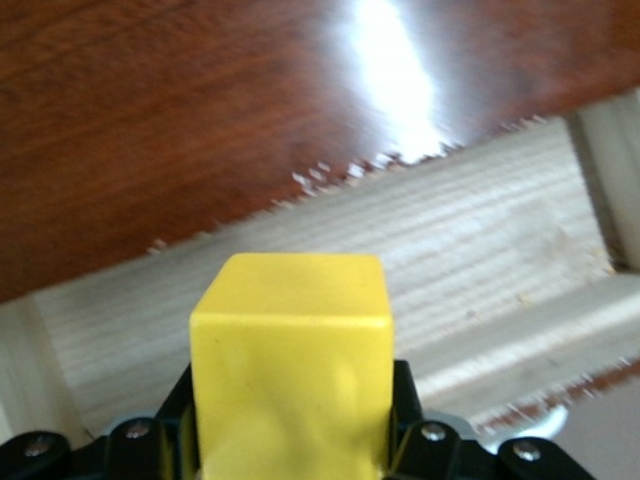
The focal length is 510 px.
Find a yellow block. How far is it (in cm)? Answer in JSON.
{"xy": [294, 335], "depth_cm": 11.9}
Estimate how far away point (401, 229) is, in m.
0.27
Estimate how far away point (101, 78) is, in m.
0.18
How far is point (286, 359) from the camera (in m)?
0.12
